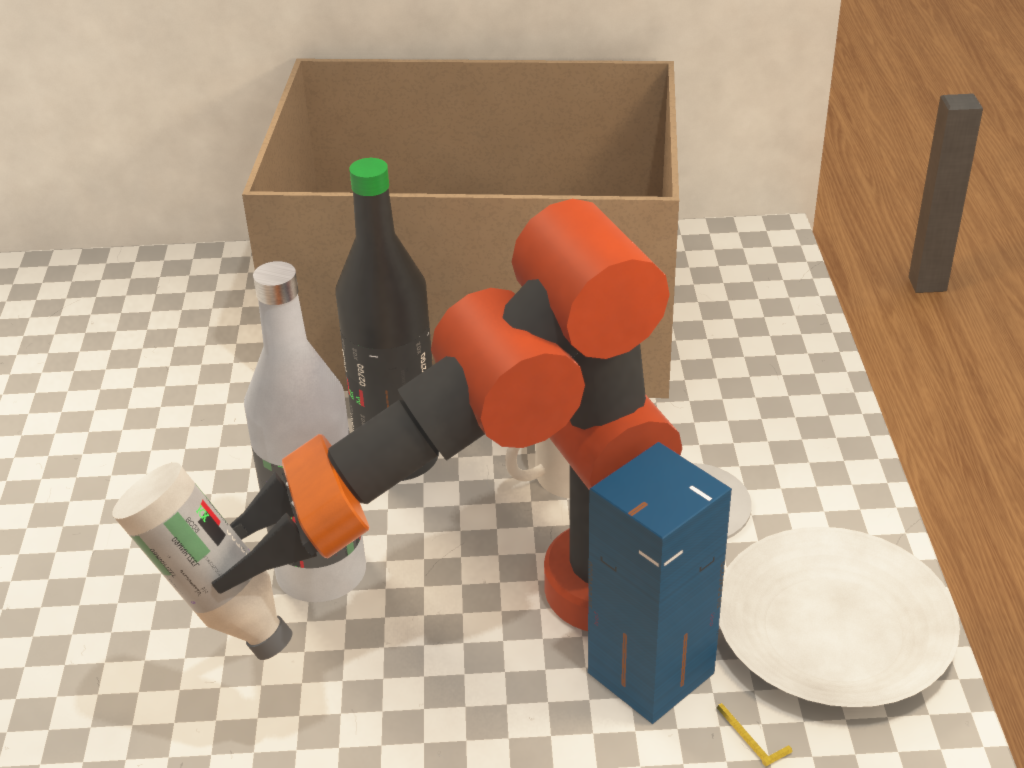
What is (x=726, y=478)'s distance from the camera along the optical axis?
50.63 inches

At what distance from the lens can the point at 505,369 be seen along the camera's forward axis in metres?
0.94

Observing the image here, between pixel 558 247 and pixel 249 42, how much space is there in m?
0.64

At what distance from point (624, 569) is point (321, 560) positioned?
27.4 cm

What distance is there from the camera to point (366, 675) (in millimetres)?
1129

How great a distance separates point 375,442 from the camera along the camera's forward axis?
969 mm

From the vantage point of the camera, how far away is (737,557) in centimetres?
118.3

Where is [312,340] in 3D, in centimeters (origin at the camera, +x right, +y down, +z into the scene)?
(-18.8, -4.1, 136.5)

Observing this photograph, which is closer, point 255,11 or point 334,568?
point 334,568

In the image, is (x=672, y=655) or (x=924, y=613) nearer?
(x=672, y=655)

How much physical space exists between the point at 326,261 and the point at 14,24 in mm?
431

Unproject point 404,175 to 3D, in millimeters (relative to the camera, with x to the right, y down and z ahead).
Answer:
(-114, -221, 1541)

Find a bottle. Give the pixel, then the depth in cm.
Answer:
[380,304], 118.1 cm

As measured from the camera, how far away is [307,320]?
1351 millimetres

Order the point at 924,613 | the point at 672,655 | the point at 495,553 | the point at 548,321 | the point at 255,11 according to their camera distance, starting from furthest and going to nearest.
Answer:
the point at 255,11 → the point at 495,553 → the point at 924,613 → the point at 672,655 → the point at 548,321

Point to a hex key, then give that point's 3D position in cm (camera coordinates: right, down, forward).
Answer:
(751, 741), at (17.6, 26.2, 106.5)

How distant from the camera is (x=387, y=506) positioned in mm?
1276

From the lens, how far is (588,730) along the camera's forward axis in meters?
1.08

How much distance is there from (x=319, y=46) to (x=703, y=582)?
0.73 metres
